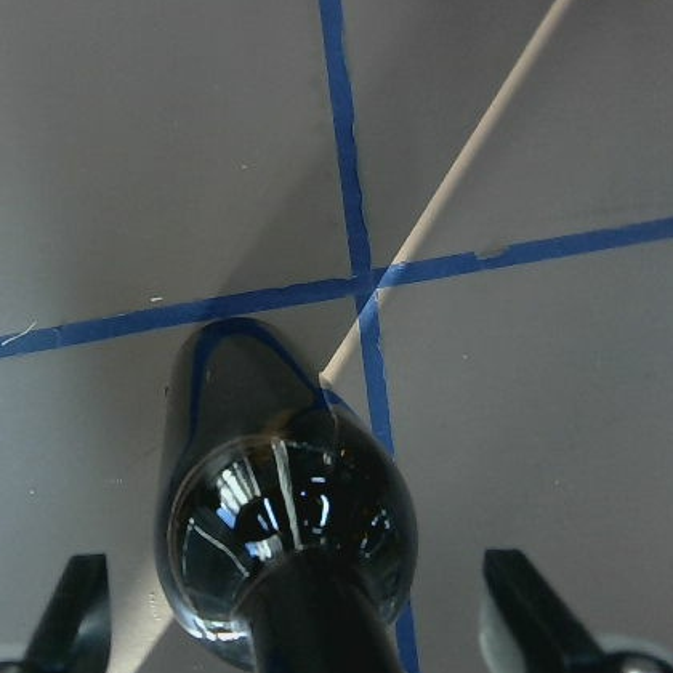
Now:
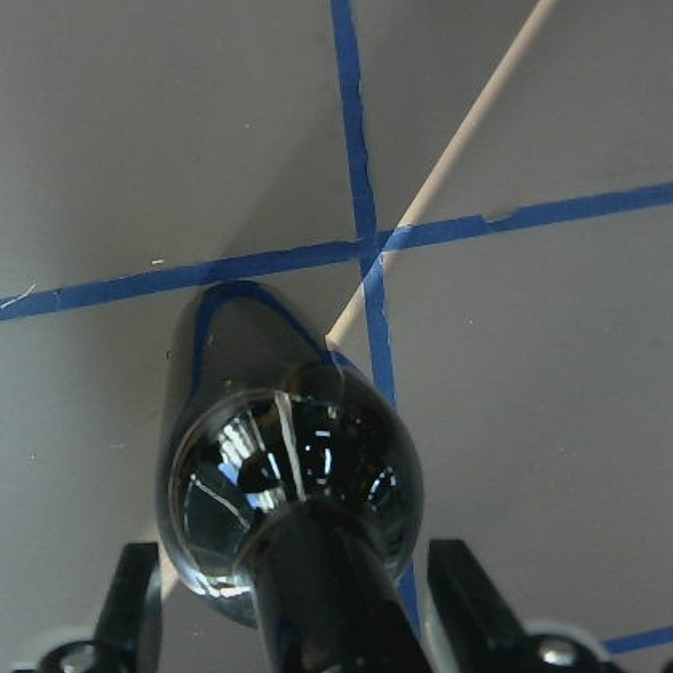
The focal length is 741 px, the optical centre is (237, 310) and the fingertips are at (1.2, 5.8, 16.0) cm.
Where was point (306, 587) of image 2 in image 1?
[300, 636]
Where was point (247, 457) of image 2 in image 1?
[245, 503]
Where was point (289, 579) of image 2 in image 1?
[285, 626]
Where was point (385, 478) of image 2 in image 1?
[379, 521]
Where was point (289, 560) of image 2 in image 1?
[285, 608]
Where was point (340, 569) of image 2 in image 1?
[334, 617]
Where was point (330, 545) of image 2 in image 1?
[326, 595]
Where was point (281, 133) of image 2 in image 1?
[277, 174]
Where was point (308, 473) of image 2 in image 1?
[304, 523]
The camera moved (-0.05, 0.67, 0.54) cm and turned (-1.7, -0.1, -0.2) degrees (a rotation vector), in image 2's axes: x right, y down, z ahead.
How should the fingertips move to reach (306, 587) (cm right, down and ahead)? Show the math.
Match in image 1: (300, 636)
Lens distortion: small
With the camera's turn undone = (300, 636) rotated by (1.7, 0.1, 0.2) degrees = (299, 610)
Shift in y = 610 - 587 = 23 px
Pixels from centre = 610 - 310 = 300 px
Depth = (focal length × move down - pixels from centre × move ahead) / shift = (741 × 0.67 - 300 × 0.54) / 23 = (496.47 - 162) / 23 = 334.47 / 23 = 14.5 cm
Right of the camera = (x - centre x) × depth / focal length = (306 - 237) × 14.5 / 741 = 1.4 cm
Down from the camera = (y - centre y) × depth / focal length = (587 - 310) × 14.5 / 741 = 5.4 cm
From the fingertips = (right, down, depth) - fingertips = (1.4, 5.4, 14.5) - (1.2, 5.8, 16.0) = (0.2, -0.4, -1.5) cm
Between the fingers? yes
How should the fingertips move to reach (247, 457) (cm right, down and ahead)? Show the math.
Match in image 1: (245, 503)
Lens distortion: small
With the camera's turn undone = (245, 503) rotated by (1.7, 0.1, 0.2) degrees = (246, 480)
Shift in y = 480 - 457 = 23 px
Pixels from centre = 480 - 310 = 170 px
Depth = (focal length × move down - pixels from centre × move ahead) / shift = (741 × 0.67 - 170 × 0.54) / 23 = (496.47 - 91.8) / 23 = 404.67 / 23 = 17.6 cm
Right of the camera = (x - centre x) × depth / focal length = (247 - 237) × 17.6 / 741 = 0.2 cm
Down from the camera = (y - centre y) × depth / focal length = (457 - 310) × 17.6 / 741 = 3.5 cm
From the fingertips = (right, down, depth) - fingertips = (0.2, 3.5, 17.6) - (1.2, 5.8, 16.0) = (-1.0, -2.3, 1.6) cm
Between the fingers? no
